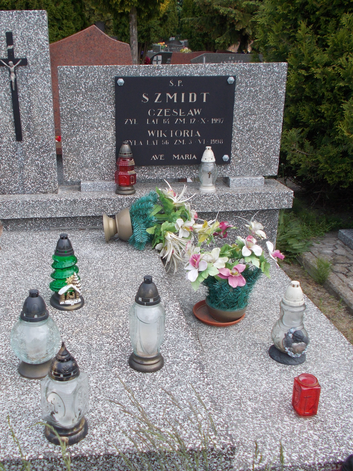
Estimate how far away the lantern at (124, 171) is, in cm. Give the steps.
Edges: (125, 140), (125, 195)
Physical span ~ 32.2 cm
Apparent span = 195 - 140 = 55 px
Focal length ~ 490 px
Depth = focal length * physical span / apparent span = 490 * 32.2 / 55 = 286.9 cm
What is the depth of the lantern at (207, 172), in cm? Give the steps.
Edges: (207, 146), (207, 192)
Physical span ~ 27.5 cm
Apparent span = 192 - 146 = 46 px
Depth = focal length * physical span / apparent span = 490 * 27.5 / 46 = 292.9 cm
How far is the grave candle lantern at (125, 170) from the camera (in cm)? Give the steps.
Edges: (125, 140), (125, 194)
Physical span ~ 32.0 cm
Apparent span = 194 - 140 = 54 px
Depth = focal length * physical span / apparent span = 490 * 32.0 / 54 = 290.4 cm
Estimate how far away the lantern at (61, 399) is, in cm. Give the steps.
Edges: (64, 344), (64, 439)
Physical span ~ 25.1 cm
Apparent span = 439 - 344 = 95 px
Depth = focal length * physical span / apparent span = 490 * 25.1 / 95 = 129.5 cm
